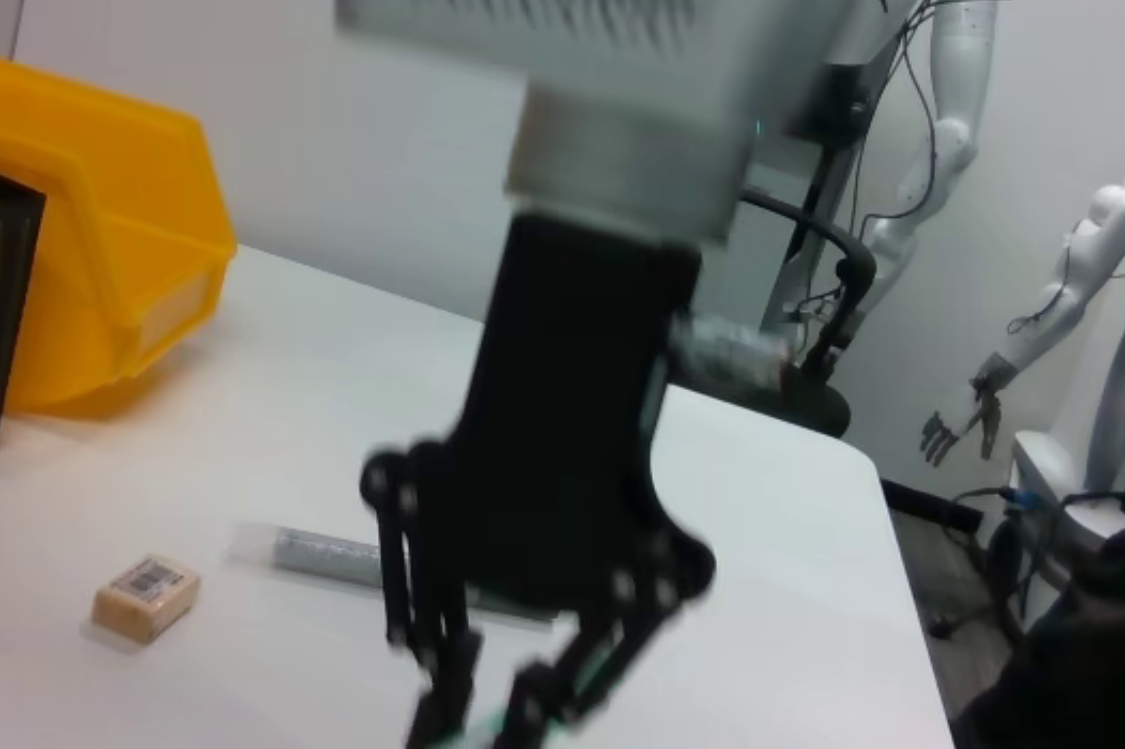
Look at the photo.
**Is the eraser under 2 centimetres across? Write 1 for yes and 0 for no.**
0

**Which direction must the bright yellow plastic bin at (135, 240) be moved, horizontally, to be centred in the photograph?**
right

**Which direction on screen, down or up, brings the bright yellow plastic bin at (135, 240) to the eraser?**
down

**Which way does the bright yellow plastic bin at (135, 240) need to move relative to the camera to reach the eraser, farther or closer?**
closer

